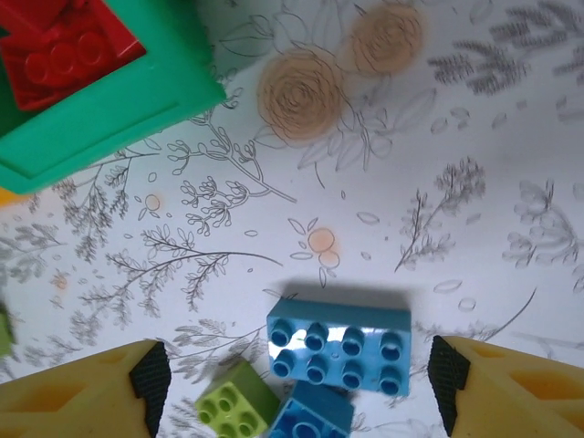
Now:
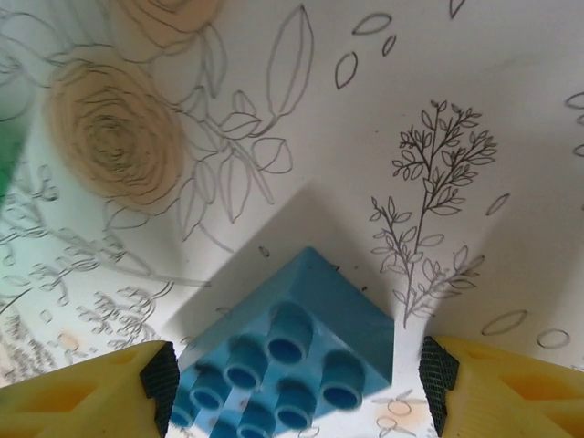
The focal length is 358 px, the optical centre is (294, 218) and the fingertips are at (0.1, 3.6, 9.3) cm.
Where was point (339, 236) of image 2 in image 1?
[390, 203]
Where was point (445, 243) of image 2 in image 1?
[440, 228]
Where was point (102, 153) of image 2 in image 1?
[285, 99]
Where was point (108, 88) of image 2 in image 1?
[316, 71]
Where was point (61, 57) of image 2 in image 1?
[301, 44]
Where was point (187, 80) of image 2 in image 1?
[361, 91]
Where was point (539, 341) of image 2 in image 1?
[460, 304]
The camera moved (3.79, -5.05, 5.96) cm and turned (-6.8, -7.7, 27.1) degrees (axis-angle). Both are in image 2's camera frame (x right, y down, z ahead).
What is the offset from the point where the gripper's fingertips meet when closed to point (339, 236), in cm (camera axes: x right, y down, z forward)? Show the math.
In image 1: (390, 203)
Lens distortion: small
Corrected for the turn = (390, 203) rotated by (6.8, 7.7, -27.1) degrees = (415, 103)
Parallax in y = 103 - 236 = -133 px
Pixels from centre = 103 - 218 = -115 px
Depth = (focal length · move down - pixels from centre · move ahead) / parallax = (358 · (-5.05) - (-115) · 5.96) / (-133) = (-1807.9 - (-685.4)) / (-133) = -1122.5 / (-133) = 8.4 cm
Right of the camera = (x - centre x) · depth / focal length = (339 - 294) · 8.4 / 358 = 1.1 cm
Down from the camera = (y - centre y) · depth / focal length = (236 - 218) · 8.4 / 358 = 0.4 cm
Offset = (right, down, depth) - fingertips = (1.1, 0.4, 8.4) - (0.1, 3.6, 9.3) = (1.0, -3.2, -0.9) cm
Between the fingers? no
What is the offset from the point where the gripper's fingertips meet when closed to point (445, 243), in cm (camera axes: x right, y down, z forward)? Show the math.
In image 1: (440, 228)
Lens distortion: small
Corrected for the turn = (440, 228) rotated by (6.8, 7.7, -27.1) degrees = (478, 101)
Parallax in y = 101 - 243 = -142 px
Pixels from centre = 101 - 218 = -117 px
Depth = (focal length · move down - pixels from centre · move ahead) / parallax = (358 · (-5.05) - (-117) · 5.96) / (-142) = (-1807.9 - (-697.32)) / (-142) = -1110.58 / (-142) = 7.8 cm
Right of the camera = (x - centre x) · depth / focal length = (445 - 294) · 7.8 / 358 = 3.3 cm
Down from the camera = (y - centre y) · depth / focal length = (243 - 218) · 7.8 / 358 = 0.5 cm
Offset = (right, down, depth) - fingertips = (3.3, 0.5, 7.8) - (0.1, 3.6, 9.3) = (3.2, -3.1, -1.5) cm
Between the fingers? no
